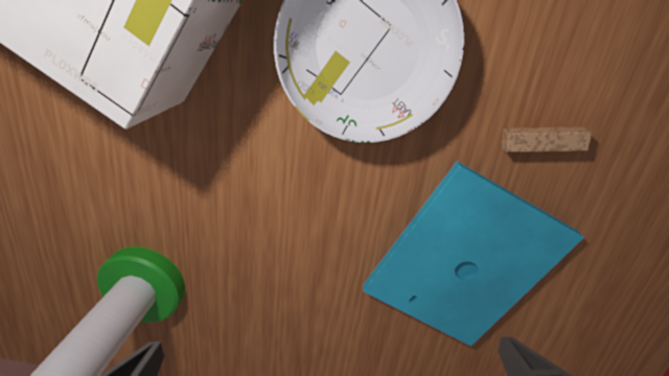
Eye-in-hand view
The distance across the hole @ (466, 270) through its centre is 2.2 cm.
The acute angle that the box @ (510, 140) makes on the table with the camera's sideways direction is 3 deg.
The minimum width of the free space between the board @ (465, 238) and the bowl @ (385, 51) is 5.9 cm.
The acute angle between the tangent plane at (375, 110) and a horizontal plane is 31 deg.
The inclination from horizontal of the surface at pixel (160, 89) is 90 deg.
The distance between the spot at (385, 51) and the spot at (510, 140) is 12.2 cm.
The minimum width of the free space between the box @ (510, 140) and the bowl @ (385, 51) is 6.5 cm.
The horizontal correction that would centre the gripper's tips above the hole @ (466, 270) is 17.9 cm.
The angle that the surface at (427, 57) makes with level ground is 29 deg.
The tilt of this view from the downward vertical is 26 deg.
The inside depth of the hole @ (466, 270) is 0.6 cm.
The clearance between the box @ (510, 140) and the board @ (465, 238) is 2.9 cm.
